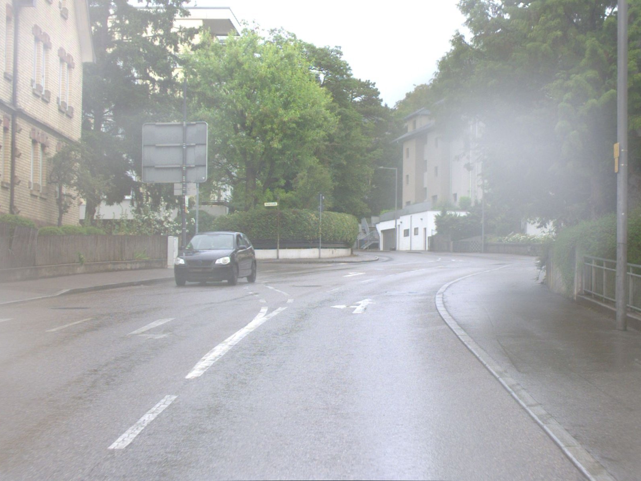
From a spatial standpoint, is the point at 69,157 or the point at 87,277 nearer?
the point at 87,277

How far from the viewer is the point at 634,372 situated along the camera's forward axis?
46.0 feet

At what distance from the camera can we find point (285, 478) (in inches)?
331

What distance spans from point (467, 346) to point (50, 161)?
26354 millimetres

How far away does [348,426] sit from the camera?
10566 millimetres

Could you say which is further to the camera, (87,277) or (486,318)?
(87,277)

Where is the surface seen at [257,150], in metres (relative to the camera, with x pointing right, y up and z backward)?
(-3.08, 4.37, -67.08)

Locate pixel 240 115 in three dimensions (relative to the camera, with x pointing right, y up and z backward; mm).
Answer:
(-3918, 6087, -67480)

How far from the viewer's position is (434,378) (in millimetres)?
13933

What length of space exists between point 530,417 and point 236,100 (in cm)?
5725

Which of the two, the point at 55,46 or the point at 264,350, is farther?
the point at 55,46

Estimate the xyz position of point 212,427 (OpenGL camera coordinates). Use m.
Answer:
(-0.82, -1.41, -10.44)

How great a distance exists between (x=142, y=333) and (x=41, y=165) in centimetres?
2215

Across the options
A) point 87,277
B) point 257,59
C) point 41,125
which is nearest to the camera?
point 87,277

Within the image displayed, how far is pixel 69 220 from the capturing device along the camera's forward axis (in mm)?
44687

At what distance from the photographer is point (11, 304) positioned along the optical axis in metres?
26.8

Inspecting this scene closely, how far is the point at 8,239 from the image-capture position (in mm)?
32948

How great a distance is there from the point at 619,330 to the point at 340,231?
5102cm

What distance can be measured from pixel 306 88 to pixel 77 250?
31.2m

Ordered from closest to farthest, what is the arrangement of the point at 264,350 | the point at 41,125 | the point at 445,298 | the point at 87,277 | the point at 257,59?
the point at 264,350 < the point at 445,298 < the point at 87,277 < the point at 41,125 < the point at 257,59

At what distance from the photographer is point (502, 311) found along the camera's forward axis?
23911mm

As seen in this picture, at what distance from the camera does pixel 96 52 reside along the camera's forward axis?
48.6 meters

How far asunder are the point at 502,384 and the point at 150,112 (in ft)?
137
